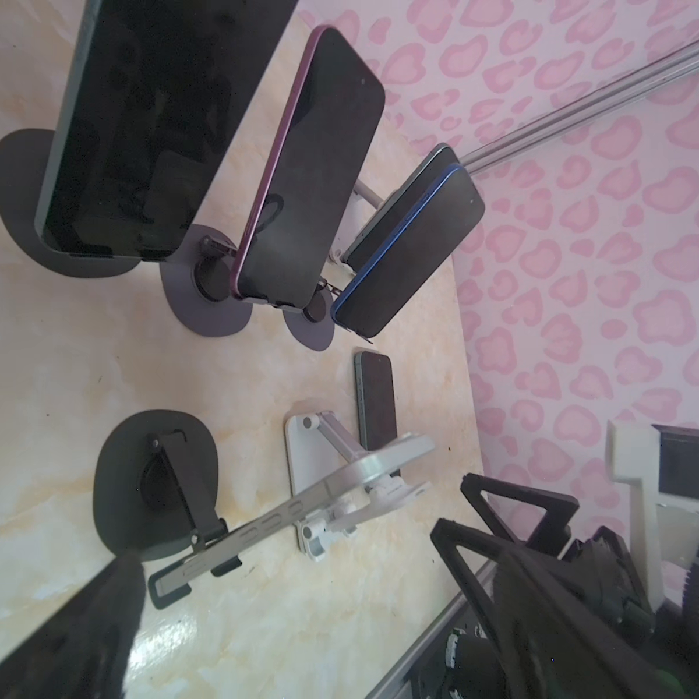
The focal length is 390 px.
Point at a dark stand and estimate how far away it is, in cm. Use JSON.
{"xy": [194, 270], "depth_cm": 28.9}
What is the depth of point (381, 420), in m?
0.449
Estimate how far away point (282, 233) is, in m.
0.242
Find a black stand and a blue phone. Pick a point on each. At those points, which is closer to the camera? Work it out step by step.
Black stand: at (155, 467), depth ≈ 23.7 cm
Blue phone: at (447, 212), depth ≈ 30.9 cm
Depths: 23.7 < 30.9
Closer: black stand
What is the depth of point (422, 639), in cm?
44.7
